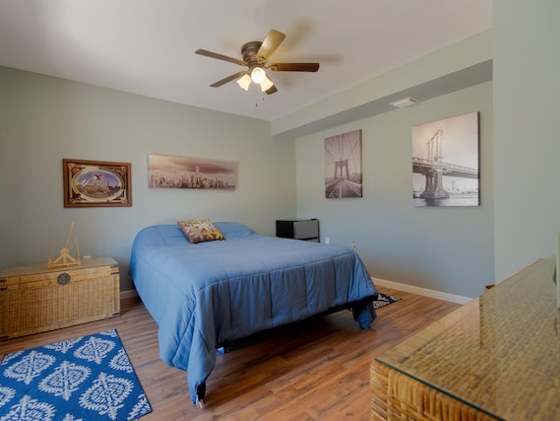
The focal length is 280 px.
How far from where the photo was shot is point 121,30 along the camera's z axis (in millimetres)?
2233

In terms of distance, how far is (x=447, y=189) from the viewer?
3.19 metres

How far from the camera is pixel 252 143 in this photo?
459 cm

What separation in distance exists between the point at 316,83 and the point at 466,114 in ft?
5.28

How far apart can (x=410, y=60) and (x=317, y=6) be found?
1.32m

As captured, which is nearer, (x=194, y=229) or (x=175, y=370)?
(x=175, y=370)

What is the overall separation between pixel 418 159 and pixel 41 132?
4211 millimetres

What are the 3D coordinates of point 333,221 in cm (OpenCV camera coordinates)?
(82, 17, 448)

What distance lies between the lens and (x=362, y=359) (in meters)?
2.08

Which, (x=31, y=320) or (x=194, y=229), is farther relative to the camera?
(x=194, y=229)

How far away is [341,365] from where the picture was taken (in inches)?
79.0

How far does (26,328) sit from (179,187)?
6.98 feet

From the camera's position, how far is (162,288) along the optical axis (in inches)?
80.1

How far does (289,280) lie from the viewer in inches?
82.3

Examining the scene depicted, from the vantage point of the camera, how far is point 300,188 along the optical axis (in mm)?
5080

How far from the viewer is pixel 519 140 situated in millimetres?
1318

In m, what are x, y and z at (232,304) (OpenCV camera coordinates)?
(-0.31, 0.60, 1.82)

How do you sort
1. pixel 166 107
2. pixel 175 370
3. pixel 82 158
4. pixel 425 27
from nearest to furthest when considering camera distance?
pixel 175 370 → pixel 425 27 → pixel 82 158 → pixel 166 107

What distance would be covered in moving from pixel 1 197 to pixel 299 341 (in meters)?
3.19

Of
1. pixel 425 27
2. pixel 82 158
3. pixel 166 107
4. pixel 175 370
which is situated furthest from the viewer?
pixel 166 107

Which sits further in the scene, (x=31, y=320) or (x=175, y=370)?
(x=31, y=320)

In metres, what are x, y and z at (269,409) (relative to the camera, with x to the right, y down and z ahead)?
(-0.06, 1.10, 1.57)

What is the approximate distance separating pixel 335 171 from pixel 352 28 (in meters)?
2.25
